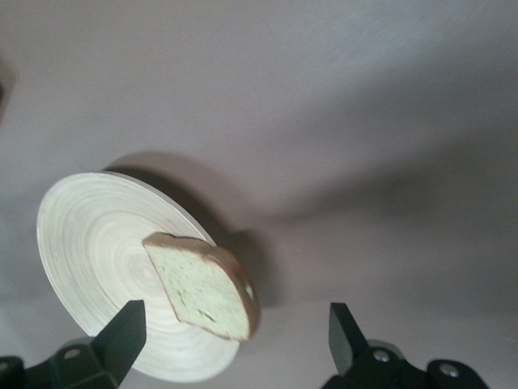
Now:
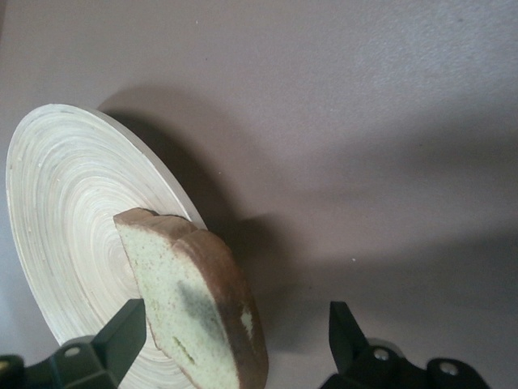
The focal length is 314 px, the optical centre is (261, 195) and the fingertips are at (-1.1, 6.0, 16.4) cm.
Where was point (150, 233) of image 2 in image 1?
[182, 251]
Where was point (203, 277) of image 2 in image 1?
[226, 273]
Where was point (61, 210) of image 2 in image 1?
[84, 237]
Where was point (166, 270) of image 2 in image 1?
[195, 271]
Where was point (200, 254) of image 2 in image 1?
[222, 261]
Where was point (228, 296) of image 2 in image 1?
[239, 280]
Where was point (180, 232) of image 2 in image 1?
[204, 249]
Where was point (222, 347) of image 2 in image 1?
[237, 306]
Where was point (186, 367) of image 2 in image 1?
[208, 325]
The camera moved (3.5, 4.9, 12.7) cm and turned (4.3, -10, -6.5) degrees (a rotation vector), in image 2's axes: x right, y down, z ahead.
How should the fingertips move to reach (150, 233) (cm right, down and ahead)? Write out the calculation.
Same point in image 1: (182, 251)
Lens distortion: small
Without the rotation = (182, 251) rotated by (-4.3, 10, 6.5) degrees = (231, 267)
Shift in x = 231 - 150 = 81 px
Pixels from centre = 231 - 261 = -30 px
Depth = (focal length * move right - pixels from centre * move ahead) / shift = (314 * 3.5 - (-30) * 12.7) / 81 = (1099 - (-381)) / 81 = 1480 / 81 = 18.3 cm
Right of the camera = (x - centre x) * depth / focal length = (150 - 261) * 18.3 / 314 = -6.5 cm
Down from the camera = (y - centre y) * depth / focal length = (233 - 195) * 18.3 / 314 = 2.2 cm
From the fingertips = (right, down, depth) - fingertips = (-6.5, 2.2, 18.3) - (-1.1, 6.0, 16.4) = (-5.4, -3.8, 1.9) cm
Would the fingertips close on that exact spot? no
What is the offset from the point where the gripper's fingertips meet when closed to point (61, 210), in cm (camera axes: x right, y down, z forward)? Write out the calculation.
Same point in image 1: (84, 237)
Lens distortion: small
Without the rotation = (84, 237) rotated by (-4.3, 10, 6.5) degrees = (144, 241)
Shift in x = 144 - 61 = 83 px
Pixels from centre = 144 - 261 = -117 px
Depth = (focal length * move right - pixels from centre * move ahead) / shift = (314 * 3.5 - (-117) * 12.7) / 83 = (1099 - (-1485.9)) / 83 = 2584.9 / 83 = 31.1 cm
Right of the camera ~ -20.0 cm
Down from the camera ~ 1.5 cm
From the fingertips = (right, down, depth) - fingertips = (-20.0, 1.5, 31.1) - (-1.1, 6.0, 16.4) = (-18.9, -4.5, 14.7) cm
Would the fingertips close on that exact spot? no
